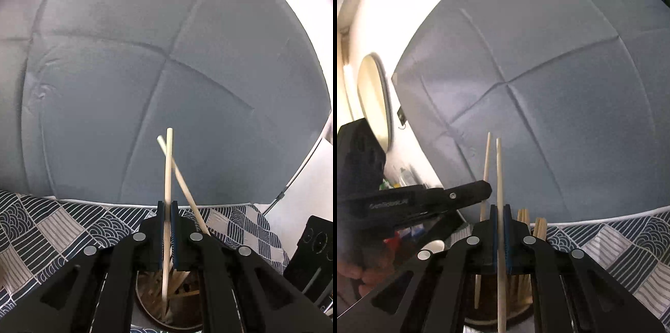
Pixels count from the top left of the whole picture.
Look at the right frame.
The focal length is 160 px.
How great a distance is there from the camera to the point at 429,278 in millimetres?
54

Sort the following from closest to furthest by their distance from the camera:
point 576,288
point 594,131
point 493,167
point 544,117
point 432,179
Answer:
point 576,288 < point 594,131 < point 544,117 < point 493,167 < point 432,179

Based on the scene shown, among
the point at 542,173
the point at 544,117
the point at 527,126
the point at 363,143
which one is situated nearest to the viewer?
the point at 363,143

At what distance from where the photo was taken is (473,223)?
1.723 feet

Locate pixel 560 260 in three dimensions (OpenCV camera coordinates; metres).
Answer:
(0.031, 0.049, 0.068)

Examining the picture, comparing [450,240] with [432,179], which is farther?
[432,179]

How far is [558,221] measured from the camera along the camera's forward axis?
1.101 feet

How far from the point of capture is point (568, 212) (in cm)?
31.0

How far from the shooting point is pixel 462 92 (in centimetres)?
29.7

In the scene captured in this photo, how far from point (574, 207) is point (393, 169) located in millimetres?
889

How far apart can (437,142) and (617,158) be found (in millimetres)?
436

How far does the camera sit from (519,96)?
0.25 m

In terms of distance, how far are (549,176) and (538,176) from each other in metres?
0.02

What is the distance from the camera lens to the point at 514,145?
0.30m

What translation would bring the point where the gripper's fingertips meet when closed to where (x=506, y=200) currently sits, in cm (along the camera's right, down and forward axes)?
(1.3, 4.3, 25.6)

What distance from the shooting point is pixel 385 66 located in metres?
0.40

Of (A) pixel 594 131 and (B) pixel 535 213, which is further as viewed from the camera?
(B) pixel 535 213

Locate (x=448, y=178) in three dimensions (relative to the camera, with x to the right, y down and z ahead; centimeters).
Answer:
(-17.8, 4.0, 48.4)

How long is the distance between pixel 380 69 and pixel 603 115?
2.560 feet

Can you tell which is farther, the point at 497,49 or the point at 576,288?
the point at 497,49

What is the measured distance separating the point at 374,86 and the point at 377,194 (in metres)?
0.74

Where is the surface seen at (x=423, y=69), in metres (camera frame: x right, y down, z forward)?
(-0.207, -0.260, 0.319)

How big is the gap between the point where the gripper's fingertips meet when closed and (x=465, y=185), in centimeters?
3.9

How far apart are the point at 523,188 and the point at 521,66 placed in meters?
0.24

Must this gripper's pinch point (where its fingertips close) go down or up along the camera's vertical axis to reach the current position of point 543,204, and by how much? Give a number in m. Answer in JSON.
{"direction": "down", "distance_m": 0.043}

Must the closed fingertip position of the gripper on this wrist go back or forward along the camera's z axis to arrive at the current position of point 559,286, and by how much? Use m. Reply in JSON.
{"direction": "back", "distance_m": 0.081}

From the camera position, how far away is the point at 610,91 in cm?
17.0
